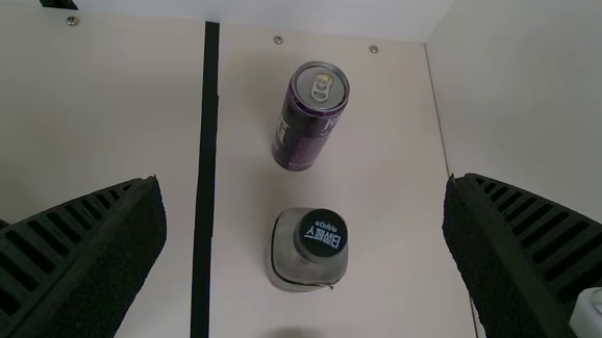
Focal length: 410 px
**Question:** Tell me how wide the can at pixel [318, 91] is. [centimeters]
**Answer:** around 5.3 centimeters

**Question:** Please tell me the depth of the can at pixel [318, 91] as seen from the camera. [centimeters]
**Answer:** around 37.4 centimeters

